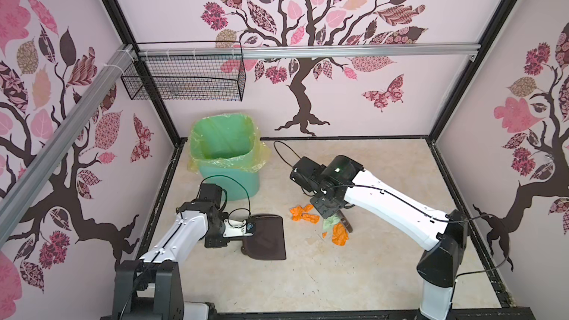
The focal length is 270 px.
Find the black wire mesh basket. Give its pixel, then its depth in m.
(185, 71), 0.964 m
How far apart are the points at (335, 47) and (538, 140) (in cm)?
66.0
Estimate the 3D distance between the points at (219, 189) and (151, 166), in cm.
47.5
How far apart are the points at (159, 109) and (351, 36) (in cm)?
78.4
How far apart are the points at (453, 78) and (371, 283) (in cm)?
84.1
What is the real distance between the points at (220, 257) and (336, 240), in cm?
38.8
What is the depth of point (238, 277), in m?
0.855
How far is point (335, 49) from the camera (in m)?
0.950
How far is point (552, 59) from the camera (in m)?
0.706
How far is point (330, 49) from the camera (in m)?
0.949
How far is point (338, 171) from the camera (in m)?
0.537
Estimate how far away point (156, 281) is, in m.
0.426
